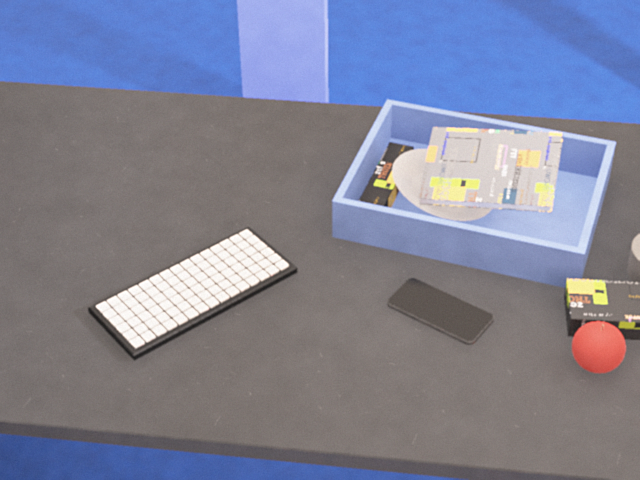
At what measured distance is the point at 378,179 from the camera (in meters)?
2.035

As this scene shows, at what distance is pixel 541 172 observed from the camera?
6.375 ft

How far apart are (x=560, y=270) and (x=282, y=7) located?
1.582 m

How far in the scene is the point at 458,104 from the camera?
3605 mm

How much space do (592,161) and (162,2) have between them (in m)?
2.326

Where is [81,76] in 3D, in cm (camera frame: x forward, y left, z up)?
(374.0, 72.9, 50.0)

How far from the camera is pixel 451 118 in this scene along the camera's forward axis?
2.117 m

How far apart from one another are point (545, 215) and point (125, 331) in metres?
0.714

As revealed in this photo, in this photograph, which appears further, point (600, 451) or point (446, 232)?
point (446, 232)

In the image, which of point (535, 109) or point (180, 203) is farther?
point (535, 109)

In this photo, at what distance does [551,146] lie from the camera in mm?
1967

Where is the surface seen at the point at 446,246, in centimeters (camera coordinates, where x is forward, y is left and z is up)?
(191.8, -19.8, -1.0)

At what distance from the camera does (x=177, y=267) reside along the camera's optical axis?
1909 millimetres

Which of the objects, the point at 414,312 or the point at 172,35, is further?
the point at 172,35

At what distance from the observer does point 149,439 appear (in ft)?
5.514

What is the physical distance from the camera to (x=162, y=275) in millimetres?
1896

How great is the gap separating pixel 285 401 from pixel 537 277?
1.497 ft
